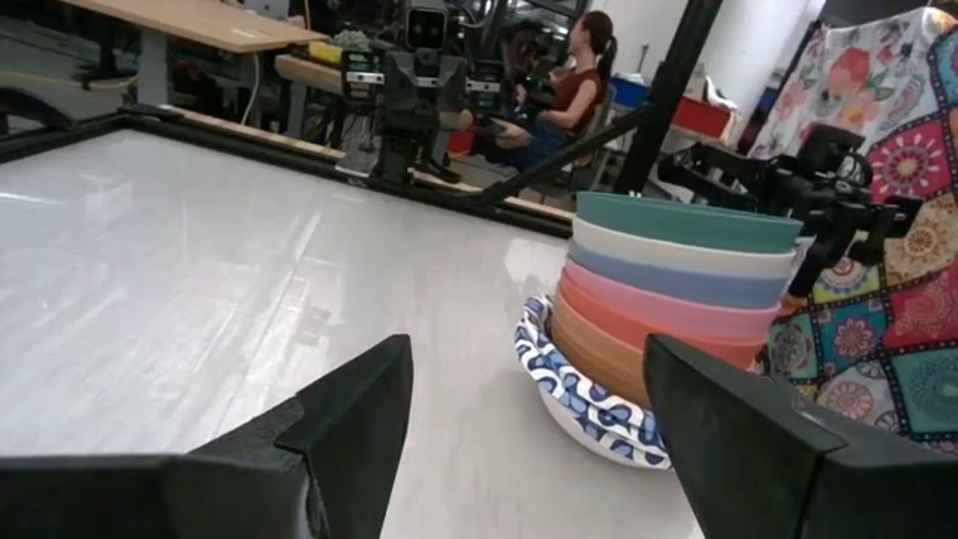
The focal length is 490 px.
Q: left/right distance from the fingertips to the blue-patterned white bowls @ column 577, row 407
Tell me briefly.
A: Maybe 5.0 cm right.
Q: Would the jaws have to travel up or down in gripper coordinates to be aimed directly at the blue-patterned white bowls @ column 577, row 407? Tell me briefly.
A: Move down.
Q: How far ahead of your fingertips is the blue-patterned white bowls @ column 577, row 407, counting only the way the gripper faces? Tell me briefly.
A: 16.9 cm from the fingertips.
